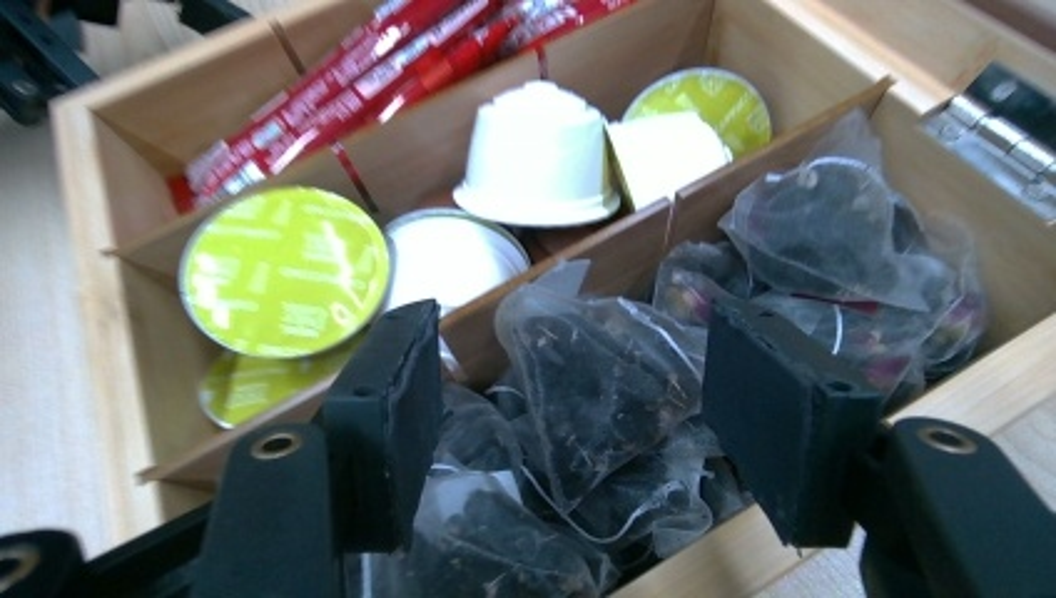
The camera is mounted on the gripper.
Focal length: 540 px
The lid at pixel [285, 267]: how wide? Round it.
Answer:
2 inches
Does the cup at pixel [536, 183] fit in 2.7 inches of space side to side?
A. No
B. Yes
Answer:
B
